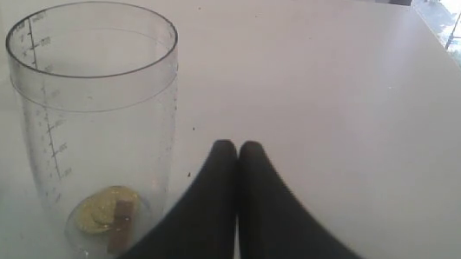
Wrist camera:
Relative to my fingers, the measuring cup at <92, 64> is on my left.
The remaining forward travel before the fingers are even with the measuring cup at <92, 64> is 15.0 centimetres.
